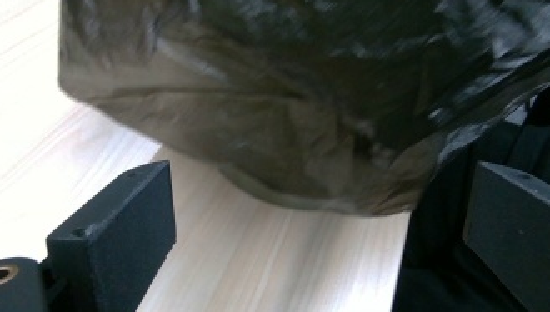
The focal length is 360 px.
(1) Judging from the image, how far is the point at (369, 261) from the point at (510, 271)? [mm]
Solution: 172
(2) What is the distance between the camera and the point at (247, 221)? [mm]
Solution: 256
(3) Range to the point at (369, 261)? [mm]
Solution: 246
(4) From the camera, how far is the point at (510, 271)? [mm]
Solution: 81
